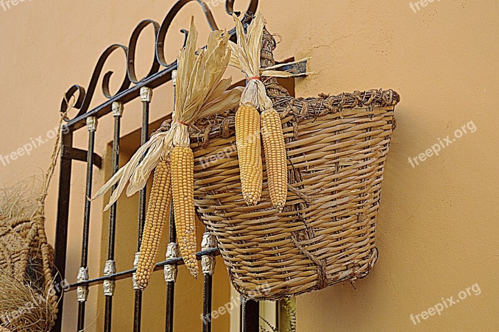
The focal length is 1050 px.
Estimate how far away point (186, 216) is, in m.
1.390
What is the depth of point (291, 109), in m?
1.425
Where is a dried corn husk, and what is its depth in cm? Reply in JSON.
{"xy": [187, 109], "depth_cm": 144.7}
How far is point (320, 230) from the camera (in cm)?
144.2
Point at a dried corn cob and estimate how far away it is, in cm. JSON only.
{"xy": [184, 204], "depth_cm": 139.5}
